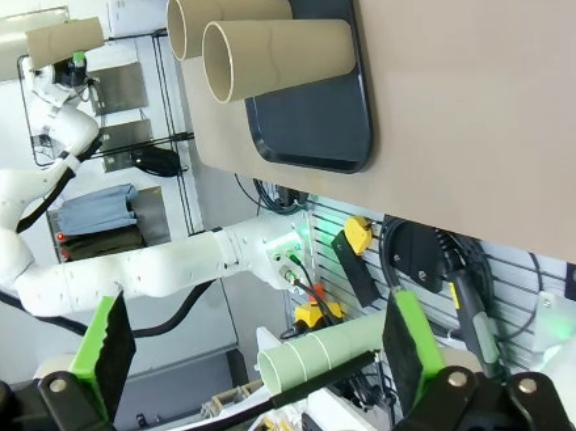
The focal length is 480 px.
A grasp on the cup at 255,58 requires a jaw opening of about 7.0 cm.
